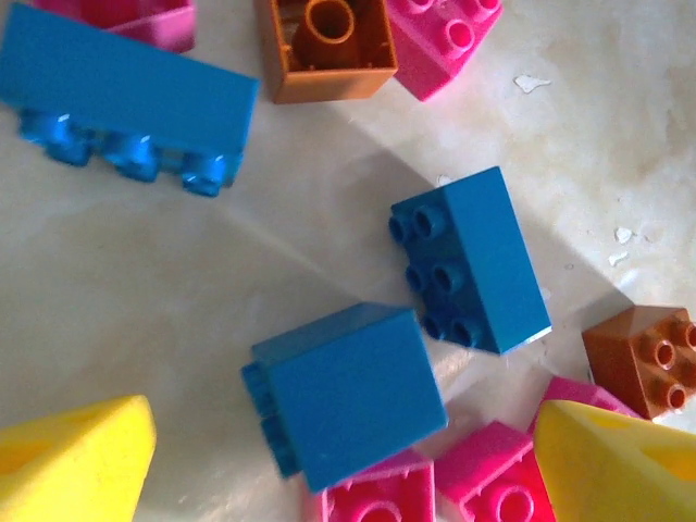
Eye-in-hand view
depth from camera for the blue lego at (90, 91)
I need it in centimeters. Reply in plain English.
The blue lego at (90, 91) is at a depth of 8.4cm.
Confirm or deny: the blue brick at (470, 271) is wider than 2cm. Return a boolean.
true
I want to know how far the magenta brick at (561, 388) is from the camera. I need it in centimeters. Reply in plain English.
The magenta brick at (561, 388) lies at roughly 15.1cm from the camera.
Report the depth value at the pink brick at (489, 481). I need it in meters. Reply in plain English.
Looking through the camera, the pink brick at (489, 481) is about 0.120m away.
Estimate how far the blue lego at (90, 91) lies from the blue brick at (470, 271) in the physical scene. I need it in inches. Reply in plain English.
The real-world distance between the blue brick at (470, 271) and the blue lego at (90, 91) is approximately 3.7in.
